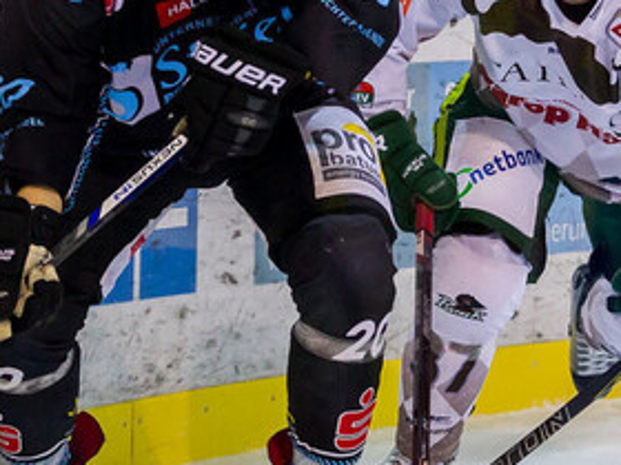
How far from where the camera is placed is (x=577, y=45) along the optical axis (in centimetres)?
778

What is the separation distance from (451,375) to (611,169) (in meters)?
0.51

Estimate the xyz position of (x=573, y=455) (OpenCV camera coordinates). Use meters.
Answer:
(0.53, 0.45, 9.25)

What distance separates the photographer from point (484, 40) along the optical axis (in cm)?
794

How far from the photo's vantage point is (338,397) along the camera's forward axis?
687 cm

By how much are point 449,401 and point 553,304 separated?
2302 mm

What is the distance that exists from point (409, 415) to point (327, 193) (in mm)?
1056

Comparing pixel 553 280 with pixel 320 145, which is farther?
pixel 553 280

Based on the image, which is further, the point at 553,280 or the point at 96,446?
the point at 553,280

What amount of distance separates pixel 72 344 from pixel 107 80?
42cm

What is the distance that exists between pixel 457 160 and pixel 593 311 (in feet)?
1.69

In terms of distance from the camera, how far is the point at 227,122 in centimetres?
678

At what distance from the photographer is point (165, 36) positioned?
724cm

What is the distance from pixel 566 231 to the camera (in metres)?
10.3

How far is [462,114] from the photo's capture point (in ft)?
27.1

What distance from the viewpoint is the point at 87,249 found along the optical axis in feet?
23.3

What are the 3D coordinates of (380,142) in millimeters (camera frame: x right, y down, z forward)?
(116, -149, 7615)

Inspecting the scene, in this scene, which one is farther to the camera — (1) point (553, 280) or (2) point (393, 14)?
(1) point (553, 280)

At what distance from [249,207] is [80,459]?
0.70 meters

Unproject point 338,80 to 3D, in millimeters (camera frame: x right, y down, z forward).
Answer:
(42, -231, 6978)

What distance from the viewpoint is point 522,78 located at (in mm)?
7910
